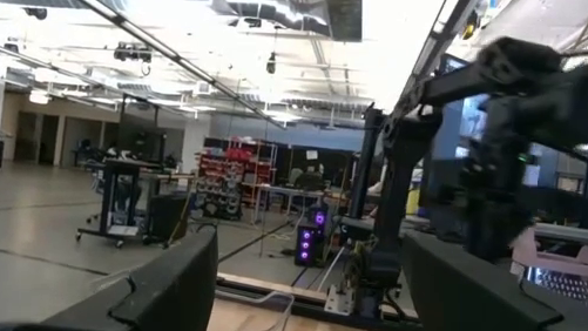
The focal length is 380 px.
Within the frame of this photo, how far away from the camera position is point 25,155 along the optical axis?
4.691 metres

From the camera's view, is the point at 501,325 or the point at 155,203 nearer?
the point at 501,325

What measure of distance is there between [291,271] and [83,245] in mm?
1630

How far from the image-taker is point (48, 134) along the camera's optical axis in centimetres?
471.1

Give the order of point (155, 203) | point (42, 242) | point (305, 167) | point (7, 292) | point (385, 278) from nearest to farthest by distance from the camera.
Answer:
point (385, 278), point (7, 292), point (42, 242), point (155, 203), point (305, 167)

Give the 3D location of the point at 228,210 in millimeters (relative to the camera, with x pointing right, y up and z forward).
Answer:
(-742, -509, 4236)

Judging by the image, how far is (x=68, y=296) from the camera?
208.5 cm

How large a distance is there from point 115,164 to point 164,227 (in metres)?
0.694

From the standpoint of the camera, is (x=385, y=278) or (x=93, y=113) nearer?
(x=385, y=278)

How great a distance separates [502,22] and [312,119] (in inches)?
84.77

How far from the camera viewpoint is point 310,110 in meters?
4.713

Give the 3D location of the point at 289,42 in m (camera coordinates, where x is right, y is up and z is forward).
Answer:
(-0.060, 1.424, 4.476)

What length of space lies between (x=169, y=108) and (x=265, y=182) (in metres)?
1.499

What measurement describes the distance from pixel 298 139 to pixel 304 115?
0.302 m

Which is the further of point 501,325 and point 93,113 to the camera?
point 93,113

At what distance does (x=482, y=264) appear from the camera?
0.274 feet

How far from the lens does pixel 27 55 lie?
4.495m

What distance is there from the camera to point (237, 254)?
3189 mm

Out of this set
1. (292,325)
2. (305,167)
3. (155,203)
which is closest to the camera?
(292,325)

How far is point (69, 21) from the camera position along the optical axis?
4.217 m

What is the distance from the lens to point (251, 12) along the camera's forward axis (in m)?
3.374

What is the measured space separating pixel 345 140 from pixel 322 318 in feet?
13.564

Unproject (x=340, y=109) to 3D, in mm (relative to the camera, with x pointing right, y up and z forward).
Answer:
(567, 678, 4707)
